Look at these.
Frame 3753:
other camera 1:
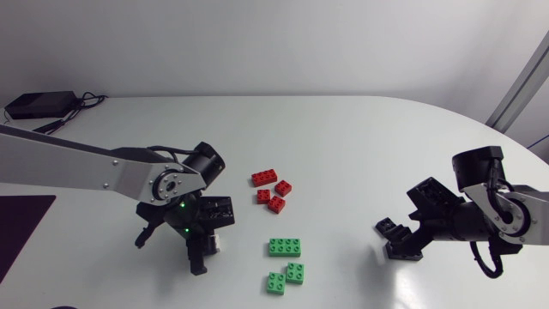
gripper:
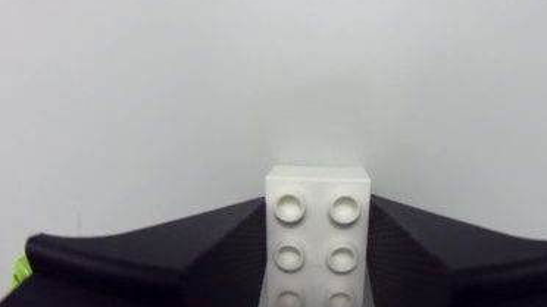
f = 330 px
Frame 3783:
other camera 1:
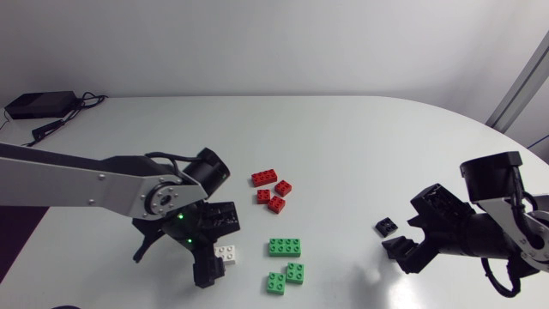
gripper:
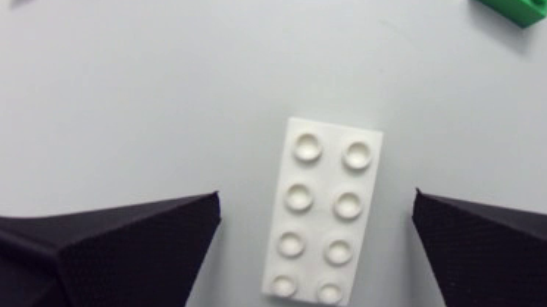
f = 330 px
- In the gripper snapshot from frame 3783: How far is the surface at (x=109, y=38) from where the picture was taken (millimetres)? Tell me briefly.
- Estimated at 137 mm.
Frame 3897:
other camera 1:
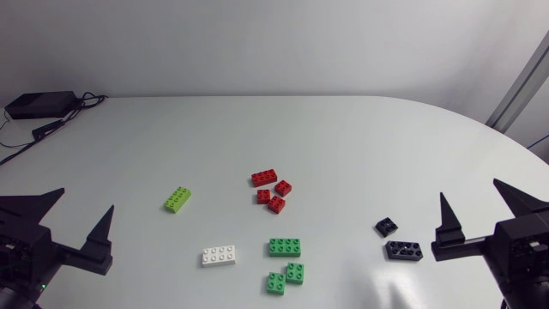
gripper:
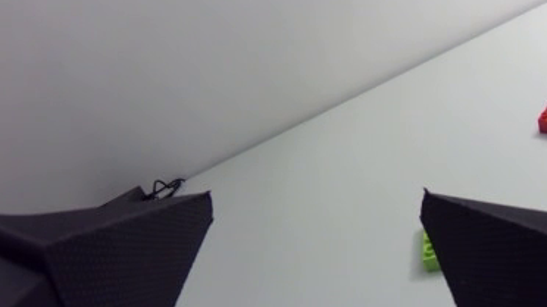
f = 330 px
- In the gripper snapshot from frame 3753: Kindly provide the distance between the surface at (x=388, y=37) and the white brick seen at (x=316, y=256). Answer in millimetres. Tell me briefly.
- It's about 77 mm.
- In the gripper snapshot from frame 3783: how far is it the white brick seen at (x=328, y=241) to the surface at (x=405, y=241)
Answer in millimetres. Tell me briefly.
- The distance is about 39 mm.
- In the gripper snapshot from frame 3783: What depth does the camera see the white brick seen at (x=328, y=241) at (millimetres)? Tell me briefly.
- Roughly 104 mm from the viewpoint.
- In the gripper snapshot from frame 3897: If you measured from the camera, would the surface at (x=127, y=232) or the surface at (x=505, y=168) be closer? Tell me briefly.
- The surface at (x=127, y=232), it seems.
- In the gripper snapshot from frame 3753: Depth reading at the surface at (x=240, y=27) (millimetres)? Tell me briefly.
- Somewhere near 114 mm.
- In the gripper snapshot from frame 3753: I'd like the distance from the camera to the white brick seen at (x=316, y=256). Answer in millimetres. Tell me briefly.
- Roughly 102 mm from the viewpoint.
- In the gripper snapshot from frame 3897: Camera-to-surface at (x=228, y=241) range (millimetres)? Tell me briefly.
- It's about 494 mm away.
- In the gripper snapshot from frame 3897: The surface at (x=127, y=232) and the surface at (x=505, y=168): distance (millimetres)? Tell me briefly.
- ~368 mm
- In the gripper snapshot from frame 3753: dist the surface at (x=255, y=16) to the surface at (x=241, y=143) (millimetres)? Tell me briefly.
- I get 45 mm.
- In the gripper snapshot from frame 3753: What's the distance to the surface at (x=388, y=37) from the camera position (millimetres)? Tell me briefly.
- About 104 mm.
